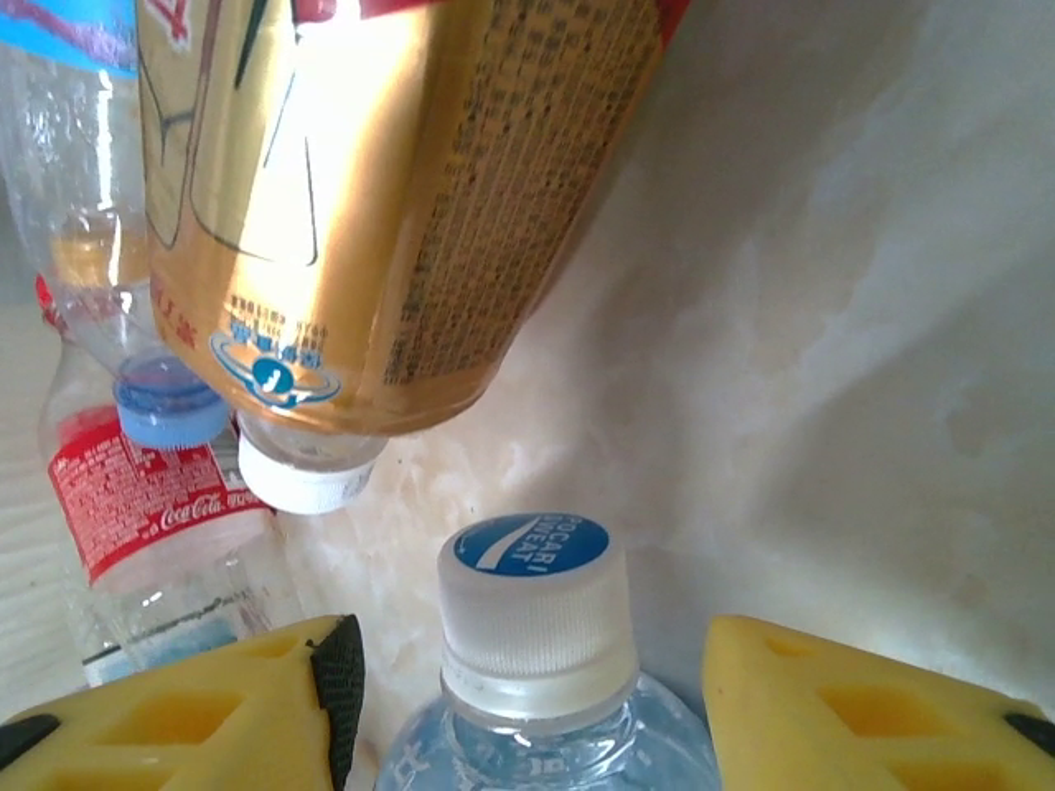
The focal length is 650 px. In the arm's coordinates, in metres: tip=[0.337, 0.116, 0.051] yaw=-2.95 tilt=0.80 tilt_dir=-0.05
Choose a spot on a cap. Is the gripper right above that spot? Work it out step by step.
Cap: pixel (533, 584)
Going straight down, the gripper lands at: (532, 647)
Error right in the image ≈ 0.001 m
Error up in the image ≈ 0.011 m
Image right, in the arm's axes = (cos(yaw), sin(yaw)) = (cos(-2.95), sin(-2.95)) = (-0.982, -0.190)
Image up, in the arm's axes = (-sin(yaw), cos(yaw)) = (0.190, -0.982)
Move = error right * image right + error up * image up = 0.001 * (-0.982, -0.190) + 0.011 * (0.190, -0.982) = (0.001, -0.011) m
New position = tip + move = (0.337, 0.116) + (0.001, -0.011) = (0.338, 0.105) m
Length of the move = sqrt(0.001^2 + (-0.011)^2) = 0.011 m
Lined up (within 0.02 m)? 0.011 < 0.02, so yes
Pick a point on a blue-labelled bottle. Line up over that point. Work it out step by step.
Blue-labelled bottle: pixel (548, 704)
Going straight down, the gripper lands at: (532, 647)
Error right in the image ≈ 0.005 m
Error up in the image ≈ -0.006 m
Image right, in the arm's axes = (cos(yaw), sin(yaw)) = (cos(-2.95), sin(-2.95)) = (-0.982, -0.190)
Image up, in the arm's axes = (-sin(yaw), cos(yaw)) = (0.190, -0.982)
Move = error right * image right + error up * image up = 0.005 * (-0.982, -0.190) + (-0.006) * (0.190, -0.982) = (-0.006, 0.005) m
New position = tip + move = (0.337, 0.116) + (-0.006, 0.005) = (0.331, 0.121) m
Length of the move = sqrt((-0.006)^2 + 0.005^2) = 0.008 m
Lined up before moving (within 0.02 m)? 0.008 < 0.02, so yes
